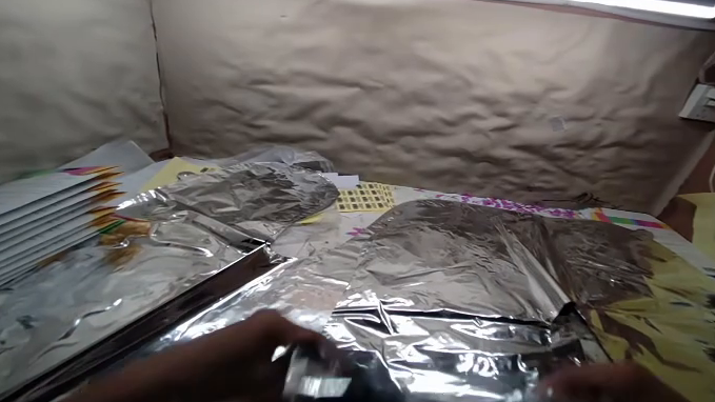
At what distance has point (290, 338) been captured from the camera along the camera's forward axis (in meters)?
0.316

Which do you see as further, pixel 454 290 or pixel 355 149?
pixel 355 149

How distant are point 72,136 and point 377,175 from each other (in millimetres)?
559

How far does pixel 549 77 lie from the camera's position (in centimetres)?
54.1

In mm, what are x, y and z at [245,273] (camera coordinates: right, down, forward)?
(-148, 125, 520)

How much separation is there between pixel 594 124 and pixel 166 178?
89.6 centimetres

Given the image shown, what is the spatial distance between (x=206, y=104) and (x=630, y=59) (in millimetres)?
889

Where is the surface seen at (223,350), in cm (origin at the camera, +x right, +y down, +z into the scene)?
(-9.7, 14.6, 30.9)

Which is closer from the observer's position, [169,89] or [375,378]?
[375,378]

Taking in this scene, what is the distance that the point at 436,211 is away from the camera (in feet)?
2.360

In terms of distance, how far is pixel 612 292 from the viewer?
518 mm

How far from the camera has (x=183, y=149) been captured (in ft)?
2.826

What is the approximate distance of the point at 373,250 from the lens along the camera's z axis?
1.906 ft

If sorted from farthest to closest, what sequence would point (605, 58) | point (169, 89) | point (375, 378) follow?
point (169, 89) → point (605, 58) → point (375, 378)

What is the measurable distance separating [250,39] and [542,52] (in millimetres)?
574

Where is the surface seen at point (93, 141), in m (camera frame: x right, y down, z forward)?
(-0.472, -0.149, 0.668)

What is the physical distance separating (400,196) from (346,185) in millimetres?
127

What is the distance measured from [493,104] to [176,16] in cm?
68.3

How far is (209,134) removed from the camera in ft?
2.667

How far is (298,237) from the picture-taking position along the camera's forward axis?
1.977 feet

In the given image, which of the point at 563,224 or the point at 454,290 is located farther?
the point at 563,224

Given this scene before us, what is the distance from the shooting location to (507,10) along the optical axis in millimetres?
469

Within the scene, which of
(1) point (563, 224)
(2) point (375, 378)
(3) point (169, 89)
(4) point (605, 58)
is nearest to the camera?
(2) point (375, 378)
